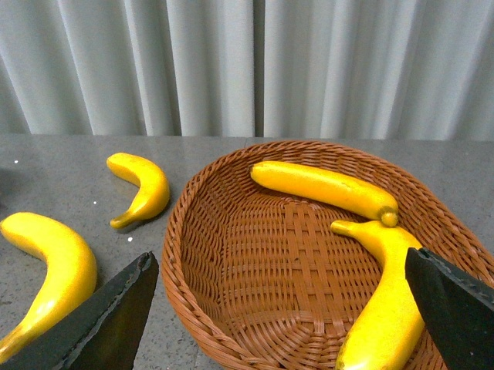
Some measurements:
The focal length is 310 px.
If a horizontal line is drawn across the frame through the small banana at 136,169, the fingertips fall below it.
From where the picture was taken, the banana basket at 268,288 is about 27.7 cm away.
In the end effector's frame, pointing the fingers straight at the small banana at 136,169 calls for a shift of 16.6 cm to the left and 12.4 cm down.
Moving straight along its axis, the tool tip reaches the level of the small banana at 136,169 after 31.1 cm.
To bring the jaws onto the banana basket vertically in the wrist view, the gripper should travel 14.7 cm down.
